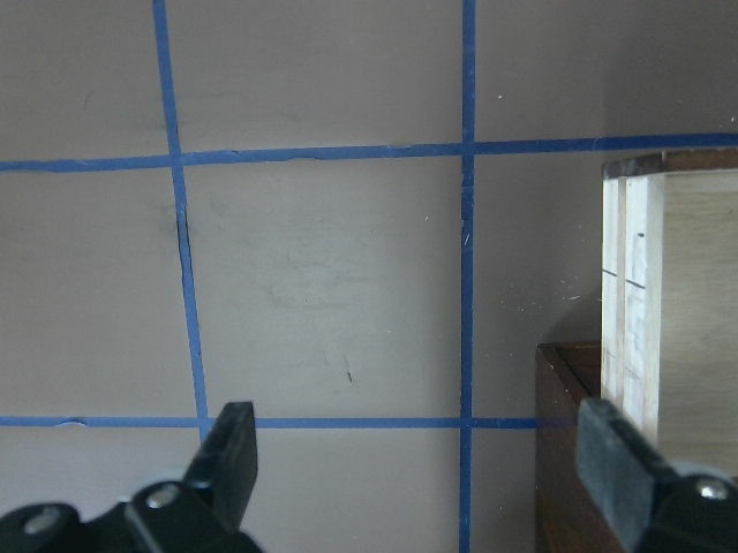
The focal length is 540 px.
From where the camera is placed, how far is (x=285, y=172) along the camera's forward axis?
435mm

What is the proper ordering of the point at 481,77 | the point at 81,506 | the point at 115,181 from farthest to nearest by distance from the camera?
the point at 81,506 → the point at 115,181 → the point at 481,77

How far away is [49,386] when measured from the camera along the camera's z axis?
48.8cm

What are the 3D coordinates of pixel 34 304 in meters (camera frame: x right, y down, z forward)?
(-0.302, 0.026, 0.472)

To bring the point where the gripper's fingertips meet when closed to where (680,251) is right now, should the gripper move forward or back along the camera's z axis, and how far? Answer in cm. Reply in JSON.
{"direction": "forward", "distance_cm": 15.5}

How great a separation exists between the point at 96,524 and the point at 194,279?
376 millimetres

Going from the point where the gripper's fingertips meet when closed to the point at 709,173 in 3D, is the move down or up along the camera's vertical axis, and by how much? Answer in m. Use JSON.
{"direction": "up", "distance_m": 0.096}

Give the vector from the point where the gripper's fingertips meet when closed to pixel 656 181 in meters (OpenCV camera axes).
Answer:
(0.120, -0.083, 0.095)

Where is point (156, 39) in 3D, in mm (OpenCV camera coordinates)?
(-173, -184, 419)

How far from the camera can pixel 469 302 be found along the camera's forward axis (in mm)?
448

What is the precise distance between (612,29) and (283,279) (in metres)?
0.320

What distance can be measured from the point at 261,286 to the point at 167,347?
103 mm

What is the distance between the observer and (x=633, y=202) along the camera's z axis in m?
0.274

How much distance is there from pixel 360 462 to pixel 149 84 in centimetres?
36.5

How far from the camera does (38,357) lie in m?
0.483

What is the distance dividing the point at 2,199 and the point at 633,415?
1.651ft

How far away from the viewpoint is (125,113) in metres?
0.433

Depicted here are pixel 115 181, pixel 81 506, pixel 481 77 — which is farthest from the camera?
pixel 81 506

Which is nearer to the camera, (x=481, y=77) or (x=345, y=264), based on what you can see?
(x=481, y=77)

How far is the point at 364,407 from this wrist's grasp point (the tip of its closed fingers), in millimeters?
324

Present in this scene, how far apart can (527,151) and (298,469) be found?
34.0cm

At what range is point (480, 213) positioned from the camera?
0.432 m

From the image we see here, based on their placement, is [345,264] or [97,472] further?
[97,472]

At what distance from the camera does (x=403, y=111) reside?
16.51 inches

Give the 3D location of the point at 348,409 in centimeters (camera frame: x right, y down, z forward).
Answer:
(-2.6, 11.8, 47.4)

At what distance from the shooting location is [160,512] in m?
0.094

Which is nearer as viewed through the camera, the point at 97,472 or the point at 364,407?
the point at 364,407
